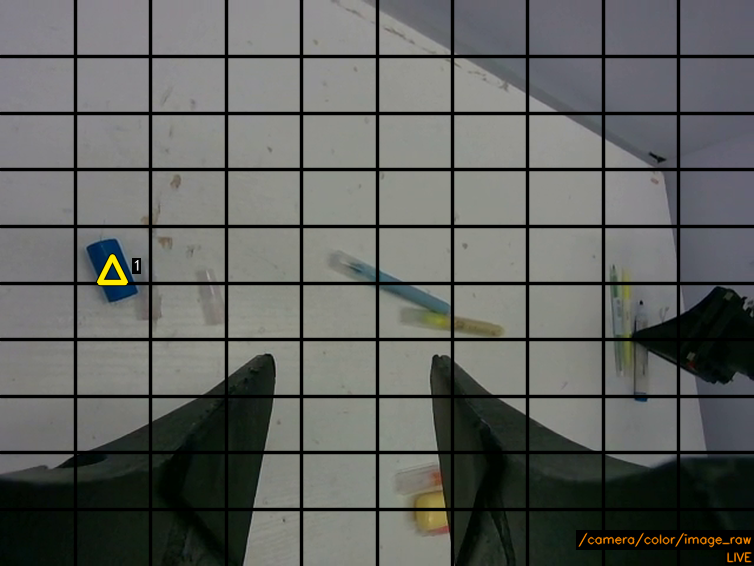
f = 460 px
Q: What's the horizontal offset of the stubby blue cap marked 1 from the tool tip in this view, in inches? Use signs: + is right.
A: -5.2
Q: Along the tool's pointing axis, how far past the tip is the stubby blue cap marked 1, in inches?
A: 3.3
